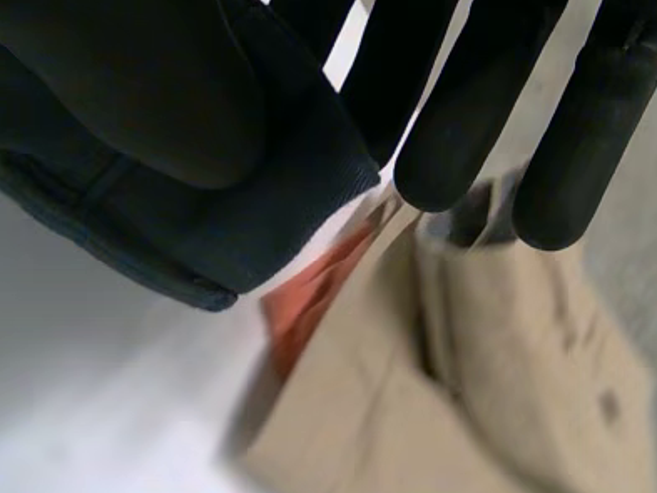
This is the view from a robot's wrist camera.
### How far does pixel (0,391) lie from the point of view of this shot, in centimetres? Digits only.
20

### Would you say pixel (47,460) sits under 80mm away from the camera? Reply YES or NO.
NO

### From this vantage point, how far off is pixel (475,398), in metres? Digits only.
0.24

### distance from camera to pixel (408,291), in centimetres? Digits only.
27

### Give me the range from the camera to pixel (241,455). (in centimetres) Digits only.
27

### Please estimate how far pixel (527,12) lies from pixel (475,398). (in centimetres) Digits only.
15

